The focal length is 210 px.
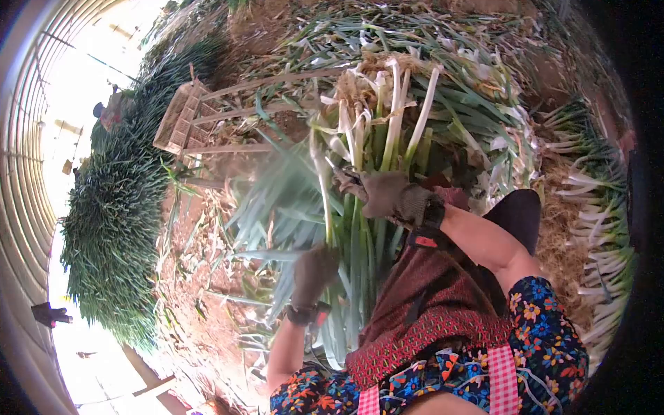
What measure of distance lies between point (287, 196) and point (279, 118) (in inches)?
26.70

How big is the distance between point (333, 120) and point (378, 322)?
0.583 metres

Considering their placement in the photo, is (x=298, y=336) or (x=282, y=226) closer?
(x=298, y=336)

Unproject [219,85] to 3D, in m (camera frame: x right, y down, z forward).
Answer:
(-0.914, -1.008, 1.374)

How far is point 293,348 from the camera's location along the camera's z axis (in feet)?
1.106

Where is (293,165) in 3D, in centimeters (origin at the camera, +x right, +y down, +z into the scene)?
(-11.4, -12.6, 62.9)

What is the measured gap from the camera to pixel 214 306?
104.2 centimetres

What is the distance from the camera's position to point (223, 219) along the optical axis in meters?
1.080

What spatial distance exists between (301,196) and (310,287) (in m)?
0.283

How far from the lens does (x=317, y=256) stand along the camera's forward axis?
425mm

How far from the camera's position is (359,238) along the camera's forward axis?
19.45 inches

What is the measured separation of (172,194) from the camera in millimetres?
1294

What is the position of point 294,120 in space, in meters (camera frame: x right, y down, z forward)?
(-0.203, -0.474, 1.085)

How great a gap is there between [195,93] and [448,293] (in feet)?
5.176

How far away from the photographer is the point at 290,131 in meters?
1.074

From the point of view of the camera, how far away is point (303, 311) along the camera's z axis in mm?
376

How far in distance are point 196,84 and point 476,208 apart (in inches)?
65.83

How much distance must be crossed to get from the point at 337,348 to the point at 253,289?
0.713m

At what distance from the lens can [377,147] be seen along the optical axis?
0.574 meters
